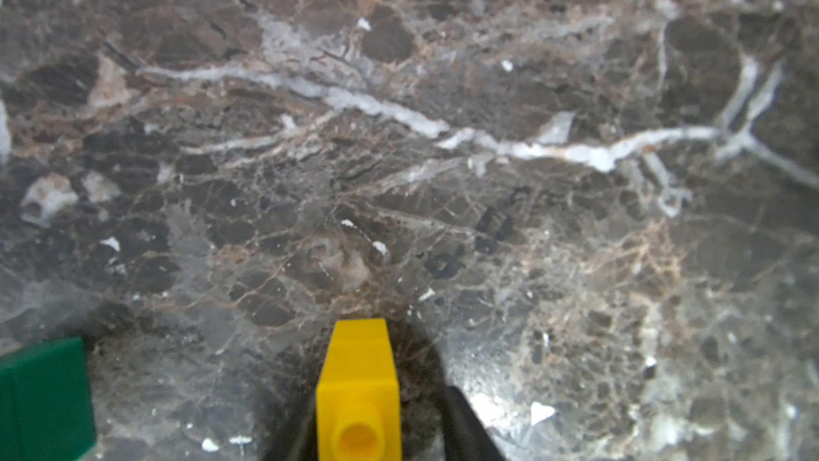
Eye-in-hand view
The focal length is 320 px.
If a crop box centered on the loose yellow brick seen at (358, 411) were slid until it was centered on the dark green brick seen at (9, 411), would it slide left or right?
left
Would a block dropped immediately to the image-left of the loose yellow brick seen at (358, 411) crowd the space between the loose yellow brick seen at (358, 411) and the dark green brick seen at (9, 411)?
yes
